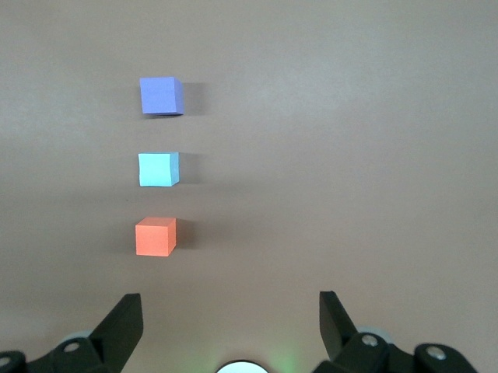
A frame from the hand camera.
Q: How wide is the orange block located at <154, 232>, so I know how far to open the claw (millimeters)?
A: Maybe 76mm.
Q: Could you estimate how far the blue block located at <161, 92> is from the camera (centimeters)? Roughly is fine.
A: It's 52cm away.
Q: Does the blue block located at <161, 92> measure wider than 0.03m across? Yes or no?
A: Yes
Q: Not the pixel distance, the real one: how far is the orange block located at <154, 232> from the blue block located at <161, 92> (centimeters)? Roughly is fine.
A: 26cm
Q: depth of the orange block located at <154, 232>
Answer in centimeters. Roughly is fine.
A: Depth: 57cm.
